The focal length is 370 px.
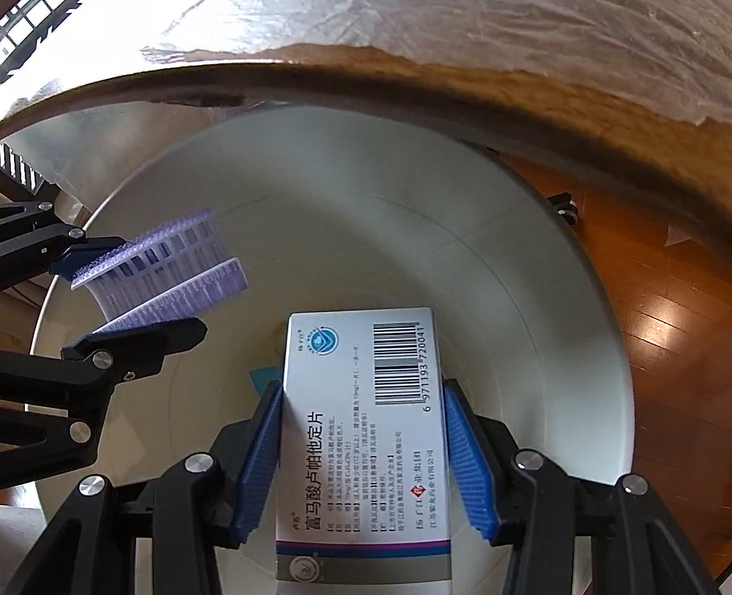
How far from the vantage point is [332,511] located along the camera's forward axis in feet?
0.287

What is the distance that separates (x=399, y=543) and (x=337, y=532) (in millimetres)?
17

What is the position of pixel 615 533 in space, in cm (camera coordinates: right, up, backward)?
(5.0, -4.7, -5.1)

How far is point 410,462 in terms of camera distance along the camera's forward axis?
0.094 meters

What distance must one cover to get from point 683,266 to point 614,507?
3.771 ft

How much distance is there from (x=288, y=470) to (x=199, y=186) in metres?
0.114

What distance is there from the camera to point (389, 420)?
0.101m

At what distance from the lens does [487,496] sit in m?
0.066

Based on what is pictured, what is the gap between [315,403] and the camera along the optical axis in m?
0.105

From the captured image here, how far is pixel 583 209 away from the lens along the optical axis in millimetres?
903

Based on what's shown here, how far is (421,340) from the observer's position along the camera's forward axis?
0.114 metres

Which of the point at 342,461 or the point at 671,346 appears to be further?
the point at 671,346

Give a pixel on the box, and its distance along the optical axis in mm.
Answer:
(365, 440), 99 mm

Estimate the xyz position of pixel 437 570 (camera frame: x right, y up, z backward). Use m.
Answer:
(0.019, -0.071, -0.077)

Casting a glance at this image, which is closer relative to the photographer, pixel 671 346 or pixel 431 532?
pixel 431 532

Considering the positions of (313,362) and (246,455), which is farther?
(313,362)

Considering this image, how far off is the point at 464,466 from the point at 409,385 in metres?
0.030

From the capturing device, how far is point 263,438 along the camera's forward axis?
8.7 cm
